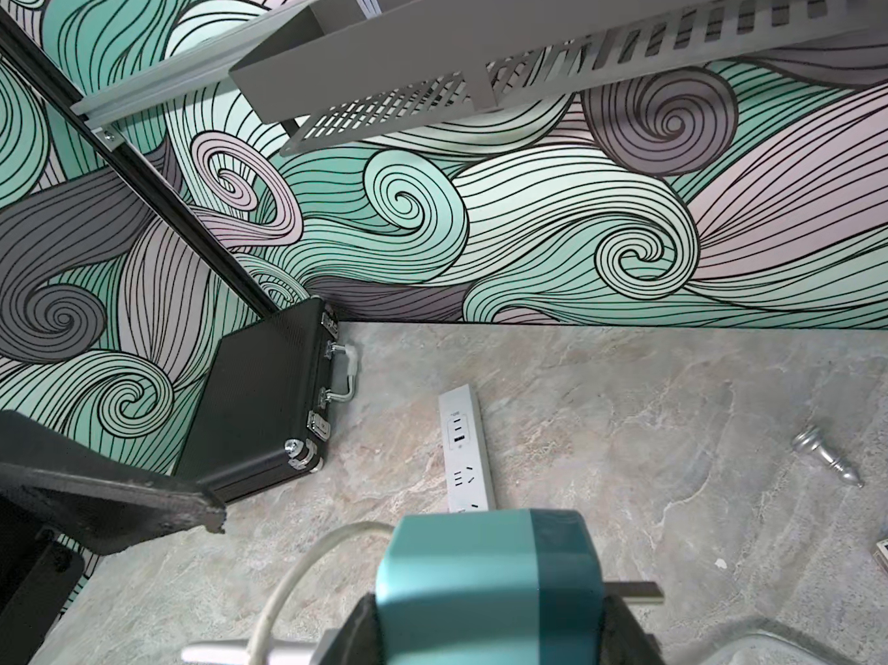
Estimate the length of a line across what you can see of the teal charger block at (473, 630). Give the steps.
Physical span ≈ 4.1 cm
Edges: (380, 630), (599, 630)
Span in pixels = 599 - 380 = 219 px
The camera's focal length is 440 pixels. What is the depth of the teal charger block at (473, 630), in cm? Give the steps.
Depth = focal length * physical span / span in pixels = 440 * 4.1 / 219 = 8.2 cm
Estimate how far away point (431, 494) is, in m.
0.516
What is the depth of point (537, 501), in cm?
46.6
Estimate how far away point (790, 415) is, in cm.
43.0
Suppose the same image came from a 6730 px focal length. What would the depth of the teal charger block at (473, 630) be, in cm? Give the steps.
Depth = focal length * physical span / span in pixels = 6730 * 4.1 / 219 = 126.0 cm
